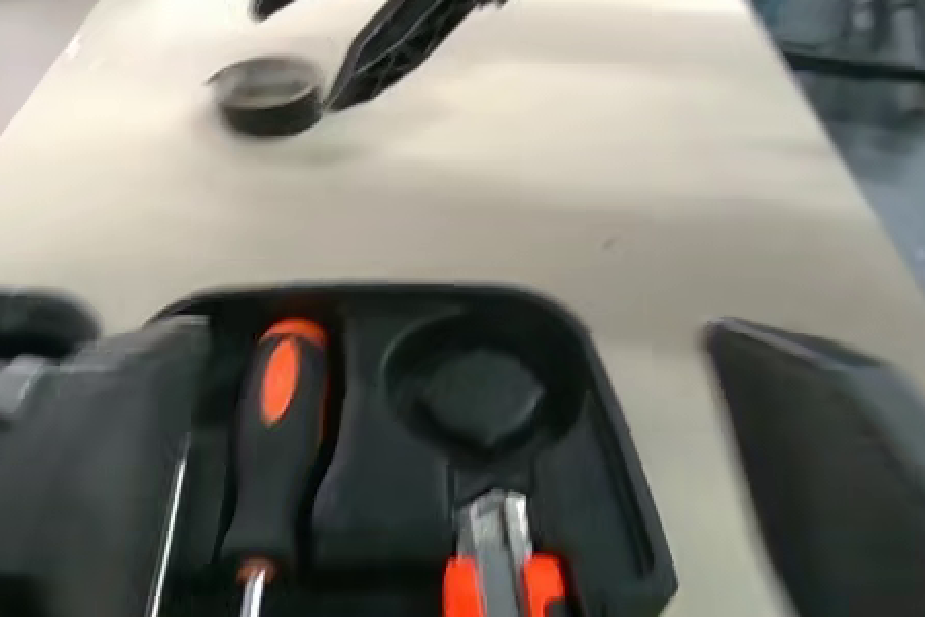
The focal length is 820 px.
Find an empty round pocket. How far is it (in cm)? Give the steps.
Pixel: (475, 387)
Endpoints: (398, 412), (579, 352)
Size in pixels = √((579 − 398)² + (412 − 352)²) = 191 px
Real size ≈ 5.5 cm
Distance from the camera = focal length × real size / size in pixels = 820 × 5.5 / 191 = 23.6 cm
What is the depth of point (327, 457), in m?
0.224
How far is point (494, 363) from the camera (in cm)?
24.2
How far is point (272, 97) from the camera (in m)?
0.384
